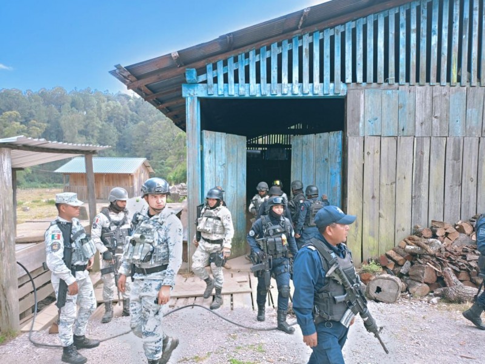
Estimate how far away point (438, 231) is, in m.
5.98
